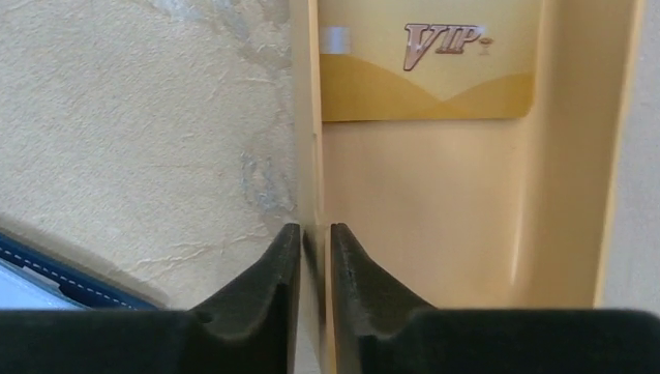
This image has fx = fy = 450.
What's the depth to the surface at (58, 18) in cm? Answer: 13.5 centimetres
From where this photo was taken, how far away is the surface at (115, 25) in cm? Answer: 13.9 centimetres
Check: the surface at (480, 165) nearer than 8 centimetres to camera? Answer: No
